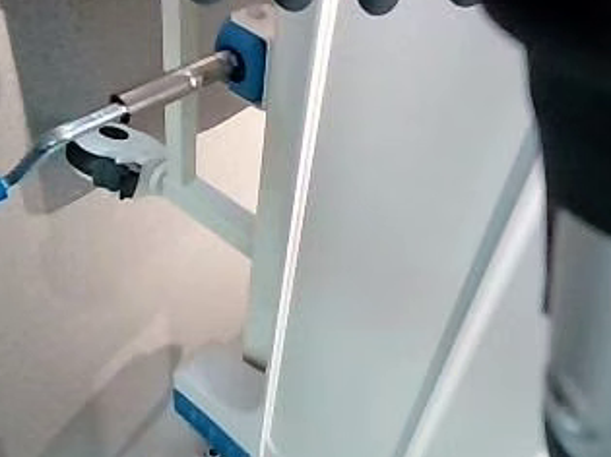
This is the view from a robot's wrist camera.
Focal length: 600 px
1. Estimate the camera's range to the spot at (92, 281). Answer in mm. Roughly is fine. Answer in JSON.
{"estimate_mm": 974}
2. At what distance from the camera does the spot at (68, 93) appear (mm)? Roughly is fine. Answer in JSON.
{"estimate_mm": 755}
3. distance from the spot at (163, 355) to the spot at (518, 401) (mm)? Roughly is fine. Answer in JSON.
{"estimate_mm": 1015}
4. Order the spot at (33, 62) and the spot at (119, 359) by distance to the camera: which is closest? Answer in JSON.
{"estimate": "spot at (33, 62)"}
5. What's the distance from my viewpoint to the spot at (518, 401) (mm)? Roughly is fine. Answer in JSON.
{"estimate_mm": 308}
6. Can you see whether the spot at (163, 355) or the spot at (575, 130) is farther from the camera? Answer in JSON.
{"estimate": "spot at (163, 355)"}
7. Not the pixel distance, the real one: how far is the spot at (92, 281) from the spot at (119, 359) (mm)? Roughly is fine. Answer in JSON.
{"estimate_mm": 216}
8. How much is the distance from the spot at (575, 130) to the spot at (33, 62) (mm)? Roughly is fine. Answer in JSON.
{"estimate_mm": 744}
